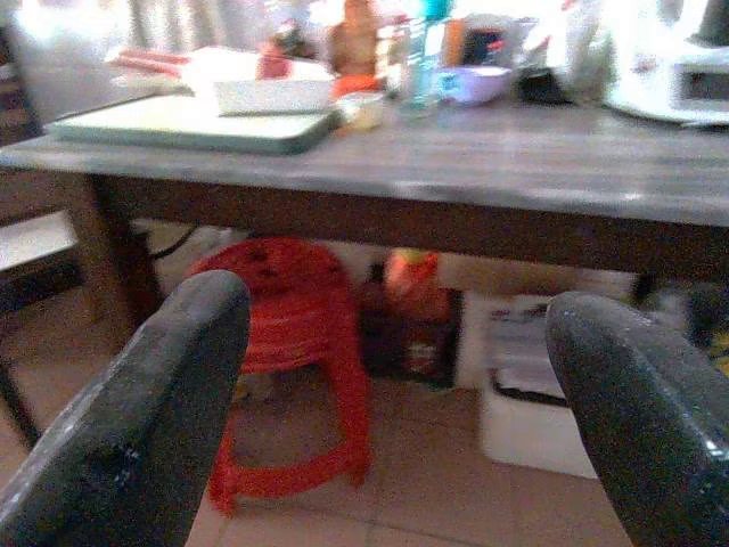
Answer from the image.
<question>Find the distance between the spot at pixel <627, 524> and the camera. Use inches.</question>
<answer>2.9</answer>
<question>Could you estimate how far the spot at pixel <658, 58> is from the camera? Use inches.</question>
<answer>28.6</answer>
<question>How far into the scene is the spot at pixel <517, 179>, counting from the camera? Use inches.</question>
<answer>19.1</answer>
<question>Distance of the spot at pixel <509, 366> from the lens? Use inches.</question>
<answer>34.9</answer>
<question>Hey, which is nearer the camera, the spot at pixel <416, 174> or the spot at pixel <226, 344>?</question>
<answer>spot at pixel <226, 344></answer>
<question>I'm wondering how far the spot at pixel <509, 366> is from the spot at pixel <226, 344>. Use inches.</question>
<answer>34.3</answer>
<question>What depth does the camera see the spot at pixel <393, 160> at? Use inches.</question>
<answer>21.5</answer>
